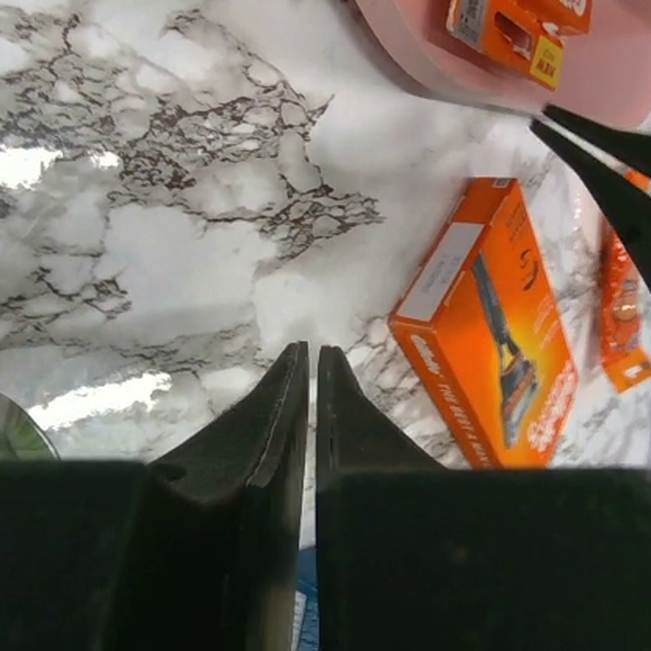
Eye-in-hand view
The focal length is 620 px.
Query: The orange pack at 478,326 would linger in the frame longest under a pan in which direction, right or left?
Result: right
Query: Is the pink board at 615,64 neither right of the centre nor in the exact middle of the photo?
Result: no
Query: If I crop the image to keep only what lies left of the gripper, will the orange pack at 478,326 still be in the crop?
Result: no
